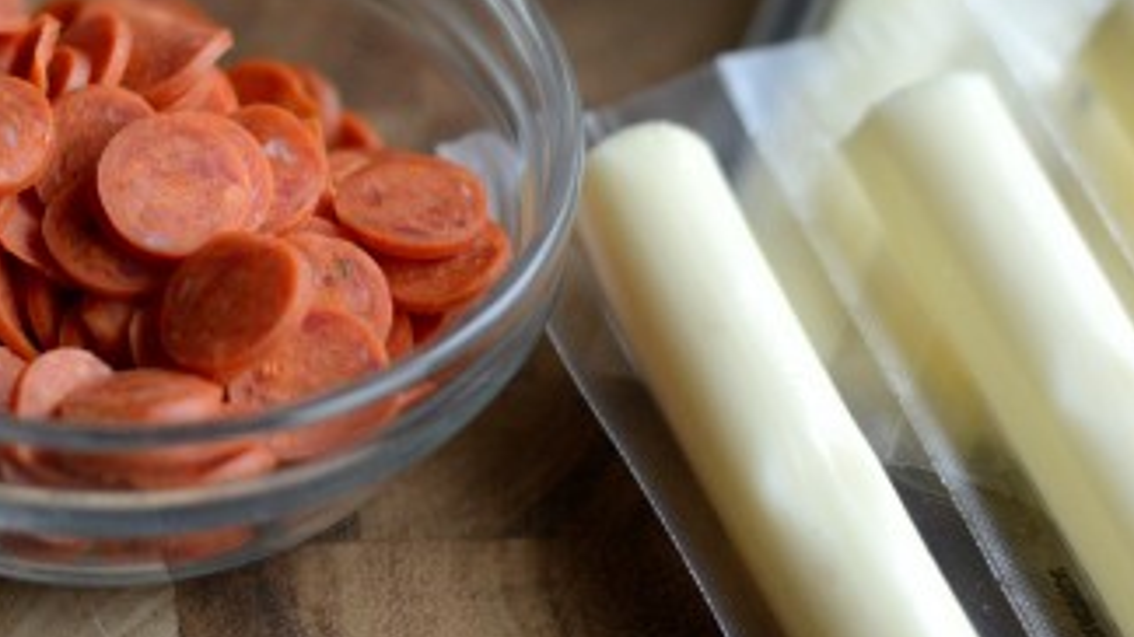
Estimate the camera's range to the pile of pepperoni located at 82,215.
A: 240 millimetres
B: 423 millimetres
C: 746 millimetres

B

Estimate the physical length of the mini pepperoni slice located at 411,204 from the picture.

18 millimetres

